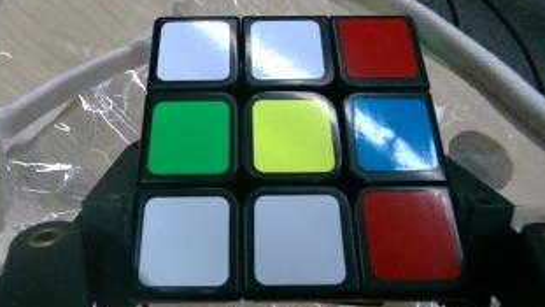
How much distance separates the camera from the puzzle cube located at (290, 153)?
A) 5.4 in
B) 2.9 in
B)
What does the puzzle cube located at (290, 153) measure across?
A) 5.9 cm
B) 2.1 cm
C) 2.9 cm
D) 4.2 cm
A)
